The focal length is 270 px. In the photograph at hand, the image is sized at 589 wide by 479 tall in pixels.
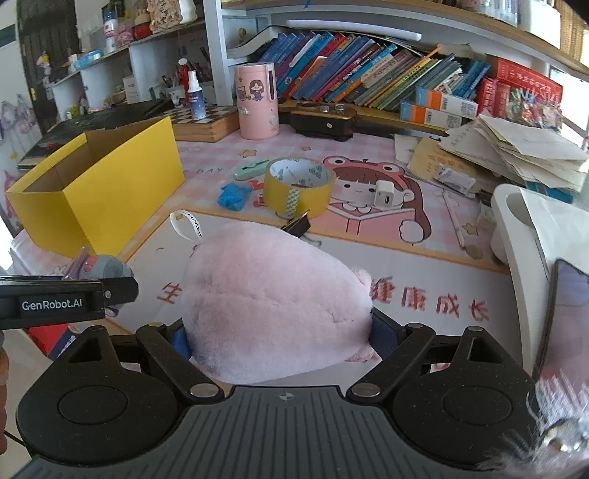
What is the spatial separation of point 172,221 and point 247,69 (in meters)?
0.328

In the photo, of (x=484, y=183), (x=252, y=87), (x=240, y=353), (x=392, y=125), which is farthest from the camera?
(x=392, y=125)

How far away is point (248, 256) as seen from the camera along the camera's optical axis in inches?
3.92

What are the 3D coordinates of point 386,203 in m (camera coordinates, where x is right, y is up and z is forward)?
(0.135, 0.055, 0.343)

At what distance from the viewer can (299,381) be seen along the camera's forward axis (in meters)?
0.187

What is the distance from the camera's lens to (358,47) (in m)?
0.498

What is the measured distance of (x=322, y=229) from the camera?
0.320m

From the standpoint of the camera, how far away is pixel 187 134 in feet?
1.847

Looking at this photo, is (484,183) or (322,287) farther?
(484,183)

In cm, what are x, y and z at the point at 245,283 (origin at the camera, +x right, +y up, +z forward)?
(-1.4, -1.4, 9.7)

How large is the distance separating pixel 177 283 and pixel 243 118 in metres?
0.391

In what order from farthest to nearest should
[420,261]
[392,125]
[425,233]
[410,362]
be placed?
1. [392,125]
2. [425,233]
3. [420,261]
4. [410,362]

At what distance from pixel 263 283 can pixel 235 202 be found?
26.3cm

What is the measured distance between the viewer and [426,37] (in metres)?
0.467

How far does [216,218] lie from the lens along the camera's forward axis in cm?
35.0

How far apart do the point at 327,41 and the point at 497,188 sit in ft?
1.675

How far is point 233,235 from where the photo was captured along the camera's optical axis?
10.4cm

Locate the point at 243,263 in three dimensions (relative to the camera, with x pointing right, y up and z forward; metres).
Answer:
(-0.015, -0.007, 0.099)

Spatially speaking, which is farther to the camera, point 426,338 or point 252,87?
point 252,87

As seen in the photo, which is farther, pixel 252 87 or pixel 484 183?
pixel 252 87

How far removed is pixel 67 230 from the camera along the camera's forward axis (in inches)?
10.01

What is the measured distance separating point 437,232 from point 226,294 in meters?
0.301

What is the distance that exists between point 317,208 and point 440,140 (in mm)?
373
